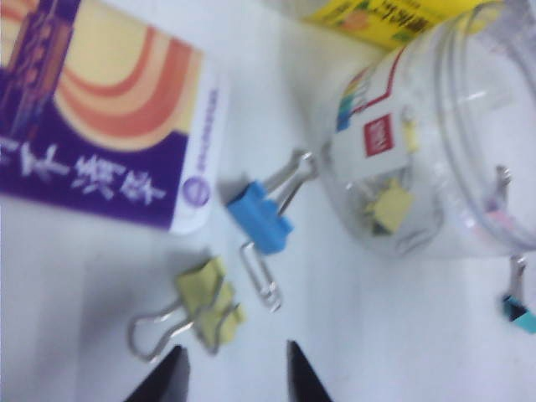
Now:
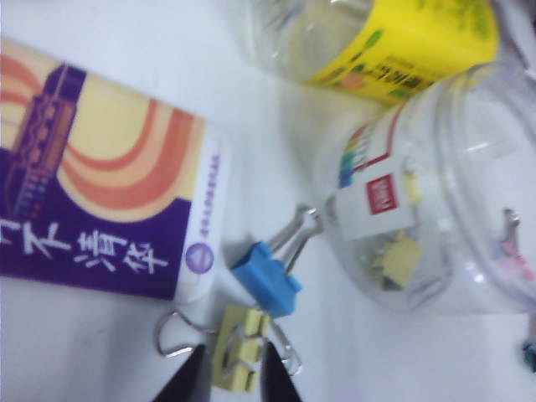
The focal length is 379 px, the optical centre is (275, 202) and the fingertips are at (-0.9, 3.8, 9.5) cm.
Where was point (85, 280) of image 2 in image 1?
[83, 205]
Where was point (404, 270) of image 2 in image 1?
[395, 216]
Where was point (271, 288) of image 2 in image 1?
[264, 226]
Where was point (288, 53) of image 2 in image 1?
out of view
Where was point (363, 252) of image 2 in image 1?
[357, 196]
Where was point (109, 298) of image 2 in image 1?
[107, 225]
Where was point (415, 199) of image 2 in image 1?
[412, 147]
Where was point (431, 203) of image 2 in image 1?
[427, 150]
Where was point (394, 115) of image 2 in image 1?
[396, 56]
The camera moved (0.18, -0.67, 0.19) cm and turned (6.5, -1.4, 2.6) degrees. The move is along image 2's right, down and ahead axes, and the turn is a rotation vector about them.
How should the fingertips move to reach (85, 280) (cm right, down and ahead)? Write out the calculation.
In image 1: (83, 205)
Lens distortion: small
With the camera's turn undone = (83, 205) rotated by (-6.5, 1.4, -2.6) degrees = (94, 256)
Shift in y = 256 − 280 = -24 px
Pixels from centre = 256 − 202 = 54 px
Depth = (focal length × move down − pixels from centre × move ahead) ÷ shift = (379 × (-0.67) − 54 × 0.19) ÷ (-24) = (-253.93 − 10.26) ÷ (-24) = -264.19 ÷ (-24) = 11.0 cm
Right of the camera = (x − centre x) × depth ÷ focal length = (85 − 275) × 11.0 ÷ 379 = -5.5 cm
Down from the camera = (y − centre y) × depth ÷ focal length = (280 − 202) × 11.0 ÷ 379 = 2.3 cm
From the fingertips = (right, down, depth) − fingertips = (-5.5, 2.3, 11.0) − (-0.9, 3.8, 9.5) = (-4.6, -1.5, 1.5) cm
Between the fingers? no
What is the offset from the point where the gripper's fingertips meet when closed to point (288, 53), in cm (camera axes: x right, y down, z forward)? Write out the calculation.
In image 1: out of view, so can't triangulate
Depth ≈ 16.7 cm
Right of the camera = (x − centre x) × depth ÷ focal length = (288 − 275) × 16.7 ÷ 379 = 0.6 cm
Down from the camera = (y − centre y) × depth ÷ focal length = (53 − 202) × 16.7 ÷ 379 = -6.6 cm
From the fingertips = (right, down, depth) − fingertips = (0.6, -6.6, 16.7) − (-0.9, 3.8, 9.5) = (1.5, -10.4, 7.2) cm
Between the fingers? no
